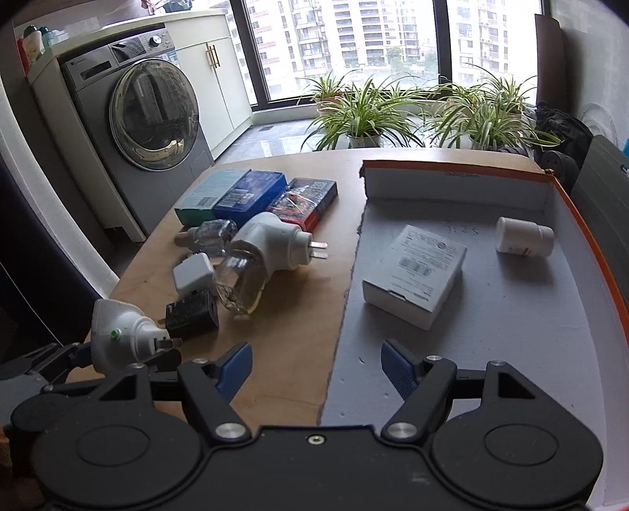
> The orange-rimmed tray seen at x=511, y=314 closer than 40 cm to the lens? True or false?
true
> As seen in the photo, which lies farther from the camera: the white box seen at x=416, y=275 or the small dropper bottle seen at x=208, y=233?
the small dropper bottle
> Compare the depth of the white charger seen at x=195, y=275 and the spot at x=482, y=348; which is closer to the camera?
the spot at x=482, y=348
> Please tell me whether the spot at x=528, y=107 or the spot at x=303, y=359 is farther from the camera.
the spot at x=528, y=107
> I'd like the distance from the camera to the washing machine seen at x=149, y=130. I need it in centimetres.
89.3 cm
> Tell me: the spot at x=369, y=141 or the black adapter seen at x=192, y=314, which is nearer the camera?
the black adapter seen at x=192, y=314
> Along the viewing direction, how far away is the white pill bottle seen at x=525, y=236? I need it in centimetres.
20.9 cm
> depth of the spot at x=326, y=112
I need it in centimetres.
138.5 cm
